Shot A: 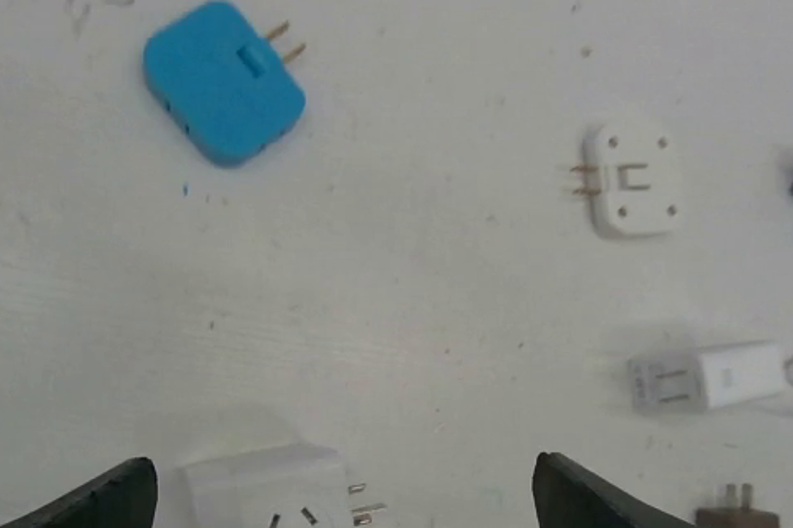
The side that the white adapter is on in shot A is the right.
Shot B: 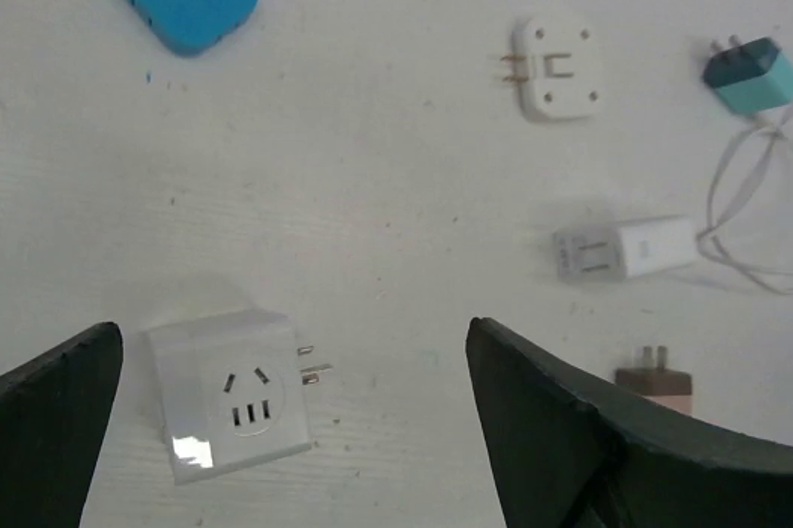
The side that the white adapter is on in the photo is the right.
